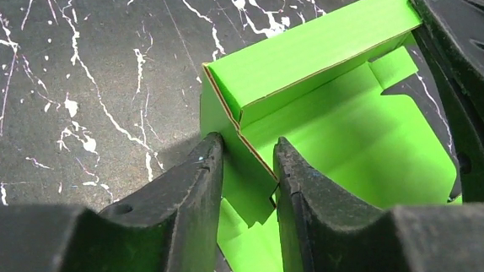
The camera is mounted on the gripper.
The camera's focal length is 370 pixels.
- Where does the paper box at (392, 160) sit laterally compared with the fingertips?
- Right by 8.8 centimeters.
- Measured only along the gripper's pointing direction, how far away from the fingertips is the paper box at (392, 160)?
- 3.3 centimeters.
